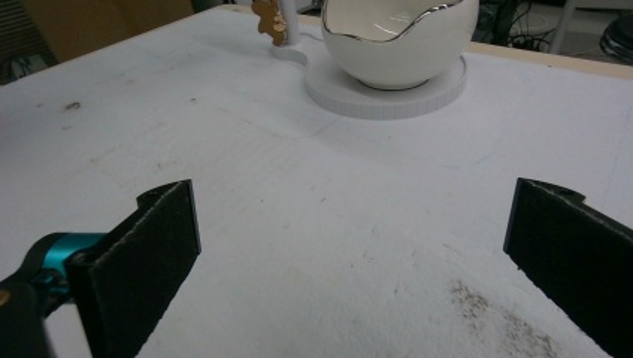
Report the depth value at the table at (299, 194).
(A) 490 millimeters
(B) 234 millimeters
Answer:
(B)
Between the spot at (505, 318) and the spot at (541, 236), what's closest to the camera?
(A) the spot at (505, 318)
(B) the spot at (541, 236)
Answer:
(B)
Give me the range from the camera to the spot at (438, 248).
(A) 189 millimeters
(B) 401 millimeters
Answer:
(A)
